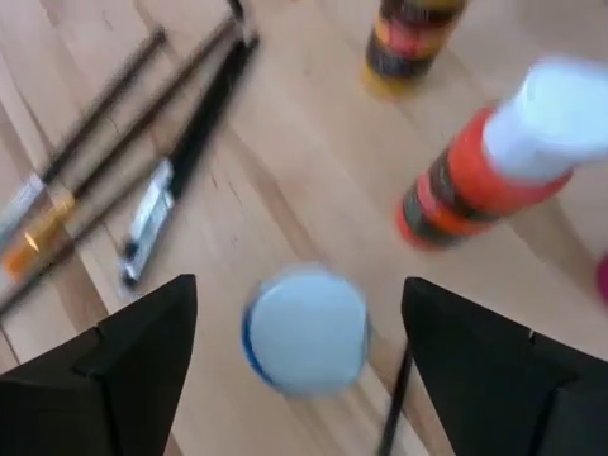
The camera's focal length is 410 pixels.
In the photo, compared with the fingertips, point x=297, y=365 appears lower.
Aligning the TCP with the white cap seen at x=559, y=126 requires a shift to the right.
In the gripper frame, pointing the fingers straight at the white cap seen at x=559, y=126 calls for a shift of 6.4 cm to the right and 4.6 cm up.
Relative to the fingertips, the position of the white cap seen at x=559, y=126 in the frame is higher.
